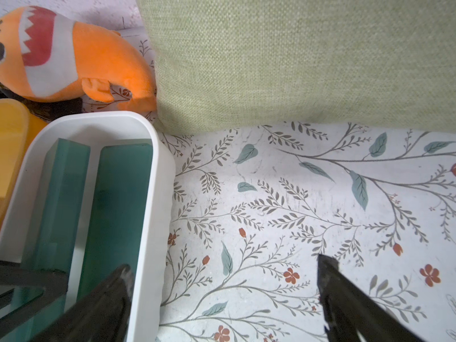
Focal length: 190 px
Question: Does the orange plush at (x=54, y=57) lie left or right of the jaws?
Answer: Left

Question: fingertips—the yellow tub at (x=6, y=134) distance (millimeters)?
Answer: 410 millimetres

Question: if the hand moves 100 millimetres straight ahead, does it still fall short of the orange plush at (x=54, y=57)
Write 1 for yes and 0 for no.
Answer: 1

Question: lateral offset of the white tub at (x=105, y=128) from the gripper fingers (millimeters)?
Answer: 138 millimetres to the left

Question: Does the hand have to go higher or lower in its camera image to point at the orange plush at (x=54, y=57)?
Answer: Up

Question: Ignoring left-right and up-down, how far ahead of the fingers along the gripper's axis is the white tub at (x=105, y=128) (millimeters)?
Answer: 149 millimetres

